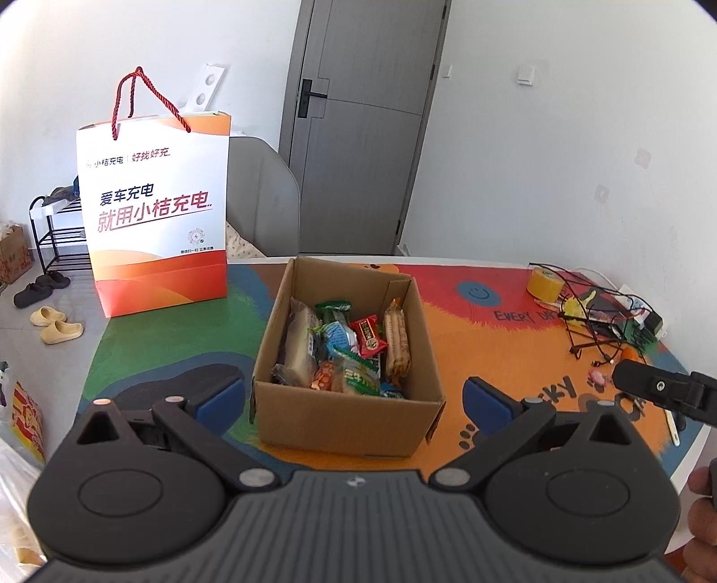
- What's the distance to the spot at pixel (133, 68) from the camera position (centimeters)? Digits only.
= 118.5
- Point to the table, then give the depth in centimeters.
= (179, 354), 37.1 cm
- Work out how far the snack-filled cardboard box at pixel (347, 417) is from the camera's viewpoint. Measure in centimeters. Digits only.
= 26.0
